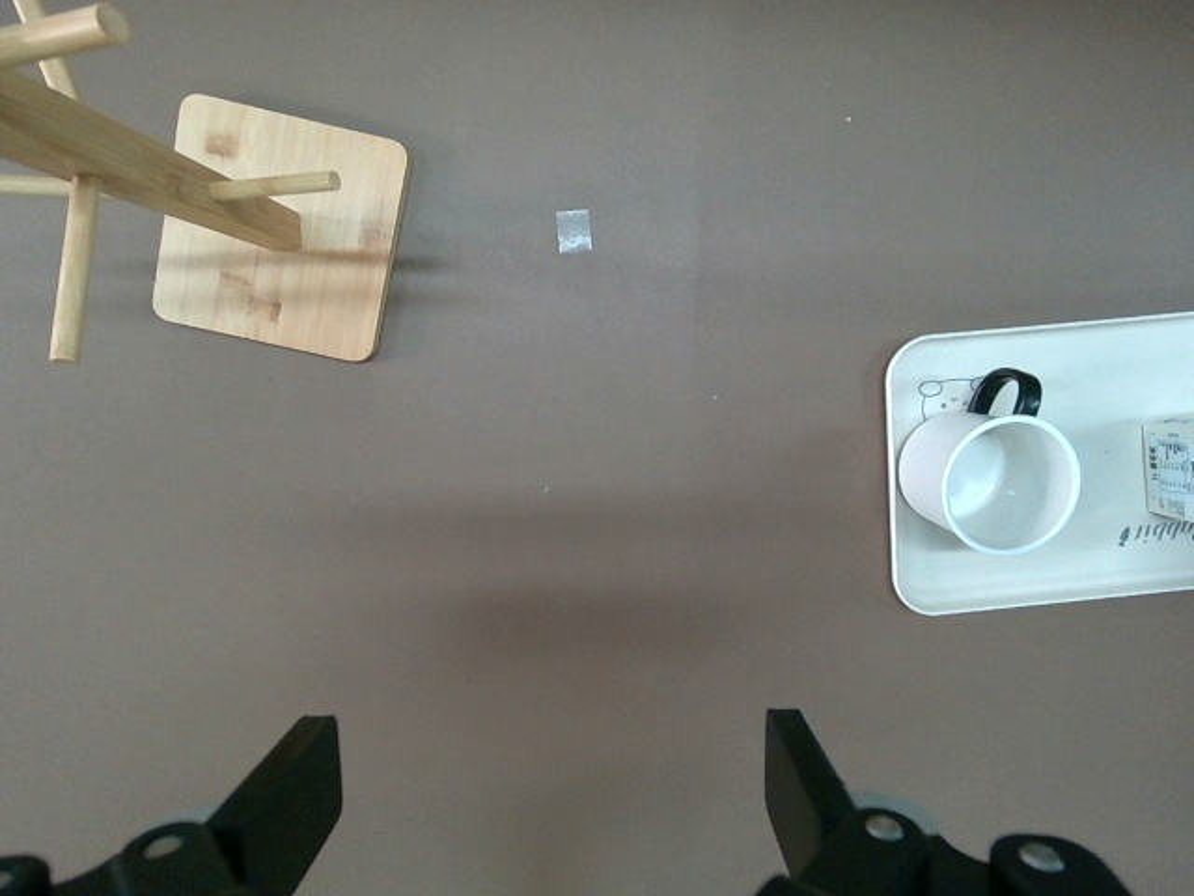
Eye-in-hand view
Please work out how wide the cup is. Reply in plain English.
Around 99mm across.
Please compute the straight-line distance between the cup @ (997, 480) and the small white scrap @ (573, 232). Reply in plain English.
I get 380mm.
